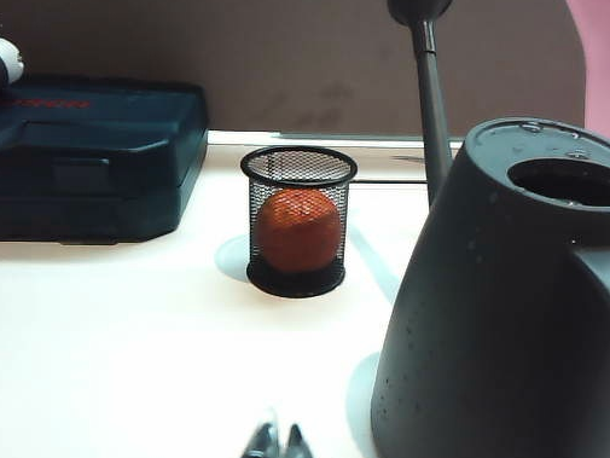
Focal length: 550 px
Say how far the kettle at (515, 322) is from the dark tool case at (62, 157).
Around 40.0 cm.
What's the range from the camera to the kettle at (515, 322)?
Around 21.3 cm.
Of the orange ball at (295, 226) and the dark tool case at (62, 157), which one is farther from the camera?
The dark tool case.
